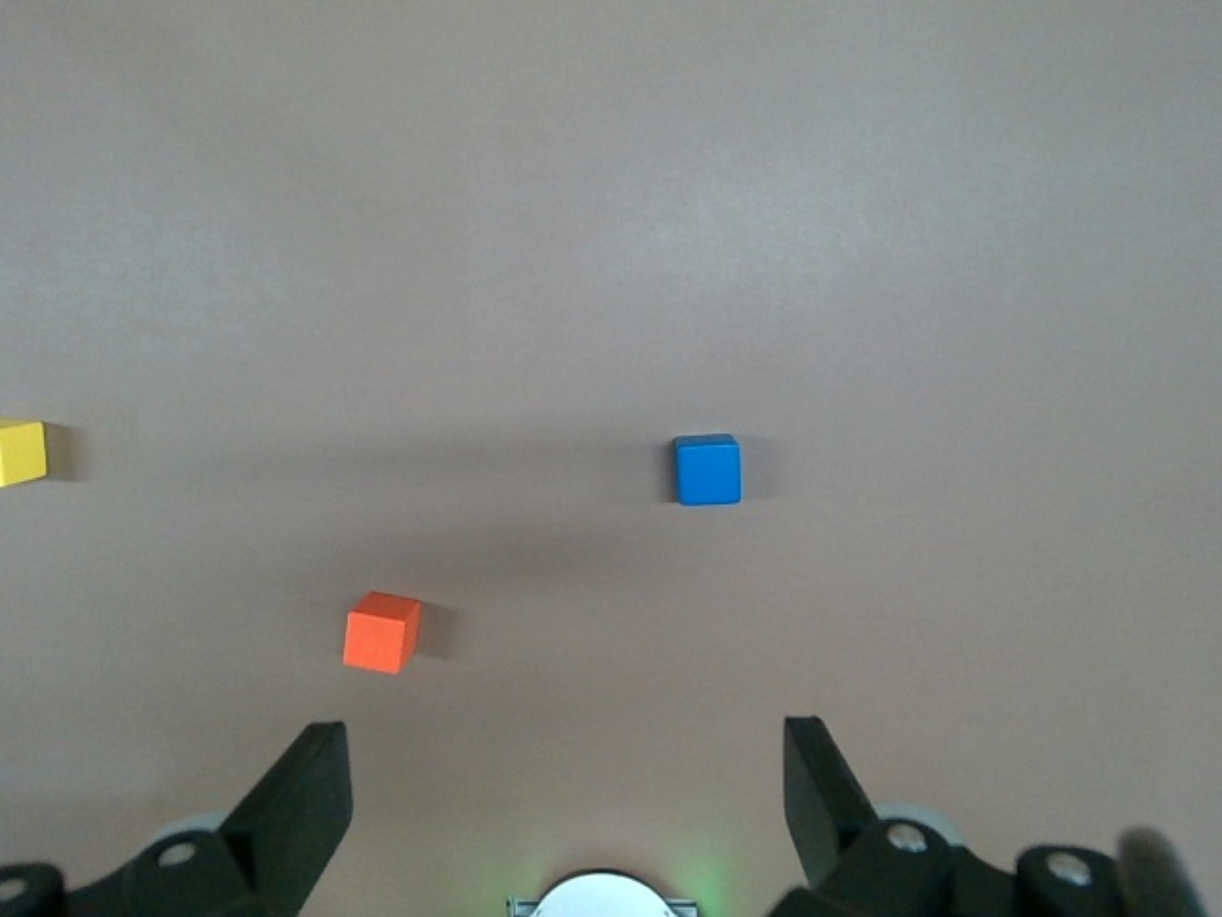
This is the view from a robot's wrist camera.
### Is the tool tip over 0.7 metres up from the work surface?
no

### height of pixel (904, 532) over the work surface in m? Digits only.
0.000

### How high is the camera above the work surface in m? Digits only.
0.628

